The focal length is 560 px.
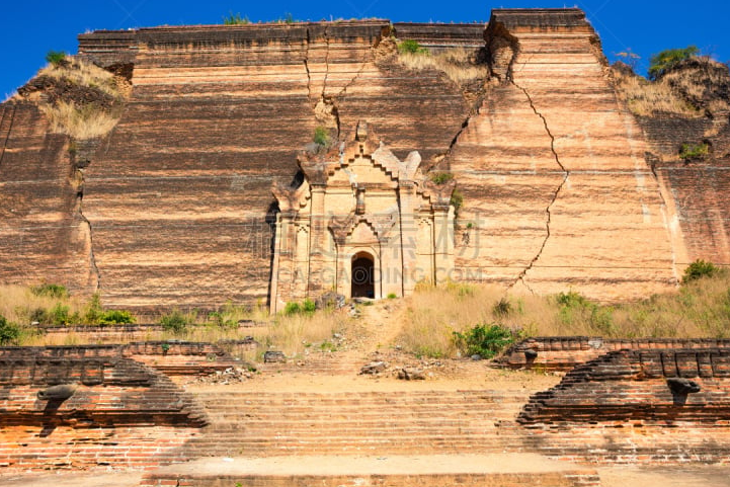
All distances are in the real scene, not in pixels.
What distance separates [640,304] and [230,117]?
15.8m

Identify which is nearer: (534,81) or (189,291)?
(189,291)

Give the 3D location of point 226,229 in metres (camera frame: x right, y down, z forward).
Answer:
(-4.67, -0.48, 18.87)

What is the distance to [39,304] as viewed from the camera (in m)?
16.5

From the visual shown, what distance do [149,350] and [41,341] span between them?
4522 mm

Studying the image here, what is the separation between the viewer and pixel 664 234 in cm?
1899

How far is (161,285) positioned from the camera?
18.1m

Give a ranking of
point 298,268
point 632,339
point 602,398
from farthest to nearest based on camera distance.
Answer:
1. point 298,268
2. point 632,339
3. point 602,398

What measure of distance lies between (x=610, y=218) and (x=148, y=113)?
1758cm

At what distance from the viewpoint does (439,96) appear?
860 inches

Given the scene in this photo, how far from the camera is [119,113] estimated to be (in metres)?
23.1

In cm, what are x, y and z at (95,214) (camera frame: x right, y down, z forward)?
(-926, -101, 1925)

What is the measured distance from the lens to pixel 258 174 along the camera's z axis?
20018 millimetres

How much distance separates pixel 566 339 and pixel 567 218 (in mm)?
9161

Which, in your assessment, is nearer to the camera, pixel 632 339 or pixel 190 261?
pixel 632 339

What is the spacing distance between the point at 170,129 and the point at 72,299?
24.1 feet

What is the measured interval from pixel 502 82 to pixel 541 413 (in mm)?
17130

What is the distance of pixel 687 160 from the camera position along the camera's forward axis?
2052cm

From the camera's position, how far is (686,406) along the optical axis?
24.8 ft

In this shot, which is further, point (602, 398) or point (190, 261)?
point (190, 261)

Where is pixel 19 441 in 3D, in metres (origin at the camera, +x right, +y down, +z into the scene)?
(-4.61, 2.65, 7.45)

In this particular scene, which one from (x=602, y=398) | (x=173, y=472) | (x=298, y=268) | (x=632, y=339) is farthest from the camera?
(x=298, y=268)

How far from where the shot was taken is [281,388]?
392 inches
